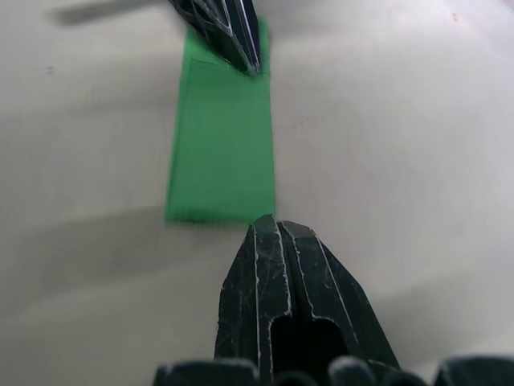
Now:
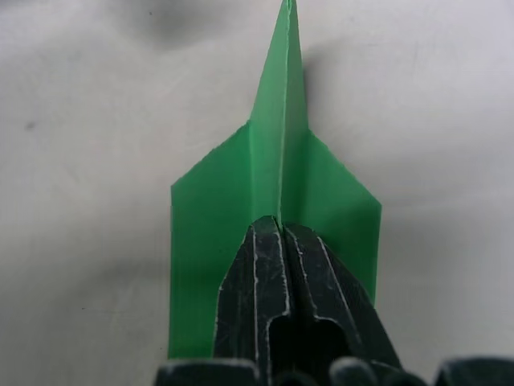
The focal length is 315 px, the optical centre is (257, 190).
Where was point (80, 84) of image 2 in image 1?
out of view
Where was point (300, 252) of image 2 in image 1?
on the gripper
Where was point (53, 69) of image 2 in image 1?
out of view
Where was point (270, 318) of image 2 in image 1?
on the gripper
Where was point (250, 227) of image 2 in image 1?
on the gripper
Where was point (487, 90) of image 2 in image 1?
out of view
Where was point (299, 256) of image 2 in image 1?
on the gripper
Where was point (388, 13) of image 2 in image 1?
out of view
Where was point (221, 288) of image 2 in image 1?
on the gripper
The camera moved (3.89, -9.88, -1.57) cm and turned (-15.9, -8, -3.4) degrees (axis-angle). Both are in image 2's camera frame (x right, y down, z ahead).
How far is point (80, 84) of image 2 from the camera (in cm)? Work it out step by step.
Match in image 1: out of view, so can't triangulate
Estimated depth ~ 12.7 cm
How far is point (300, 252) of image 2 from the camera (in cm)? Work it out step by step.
Match in image 1: it moves with the camera, so can't triangulate
Estimated depth ~ 7.2 cm
